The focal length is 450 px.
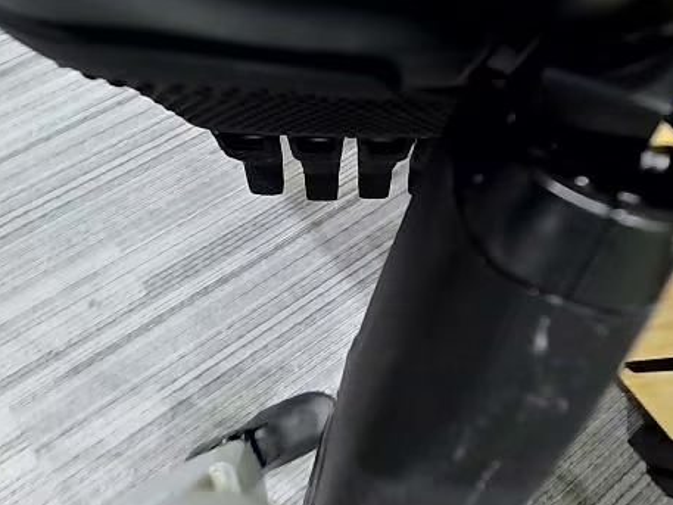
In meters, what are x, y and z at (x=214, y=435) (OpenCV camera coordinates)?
(-0.150, 0.227, 0.563)

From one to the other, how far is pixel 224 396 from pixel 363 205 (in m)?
0.321

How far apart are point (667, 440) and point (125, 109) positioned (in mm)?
880

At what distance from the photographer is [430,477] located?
0.220ft

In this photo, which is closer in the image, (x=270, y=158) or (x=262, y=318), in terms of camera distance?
(x=270, y=158)

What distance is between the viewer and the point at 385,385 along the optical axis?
0.068 meters

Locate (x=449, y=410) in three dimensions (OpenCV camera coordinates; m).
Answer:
(0.016, 0.022, 0.060)

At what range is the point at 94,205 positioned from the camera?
654 millimetres

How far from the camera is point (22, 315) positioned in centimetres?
60.8

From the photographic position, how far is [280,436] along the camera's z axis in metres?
0.515

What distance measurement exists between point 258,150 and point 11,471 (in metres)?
0.628

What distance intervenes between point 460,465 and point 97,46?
0.235 ft

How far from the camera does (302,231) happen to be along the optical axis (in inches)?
25.36

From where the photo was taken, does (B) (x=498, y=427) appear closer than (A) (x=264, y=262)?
Yes

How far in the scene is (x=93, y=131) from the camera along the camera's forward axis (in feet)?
2.267

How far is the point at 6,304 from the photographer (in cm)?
61.1

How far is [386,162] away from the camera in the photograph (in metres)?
0.149

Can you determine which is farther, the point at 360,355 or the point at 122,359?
the point at 122,359

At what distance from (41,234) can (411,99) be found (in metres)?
0.708

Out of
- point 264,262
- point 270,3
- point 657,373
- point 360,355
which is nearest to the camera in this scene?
point 270,3

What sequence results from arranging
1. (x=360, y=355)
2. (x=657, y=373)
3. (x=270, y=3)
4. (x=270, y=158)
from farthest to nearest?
(x=657, y=373) > (x=270, y=158) > (x=360, y=355) > (x=270, y=3)

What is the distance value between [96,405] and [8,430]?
10.5cm

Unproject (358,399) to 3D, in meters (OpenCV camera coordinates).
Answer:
(0.004, 0.025, 0.075)
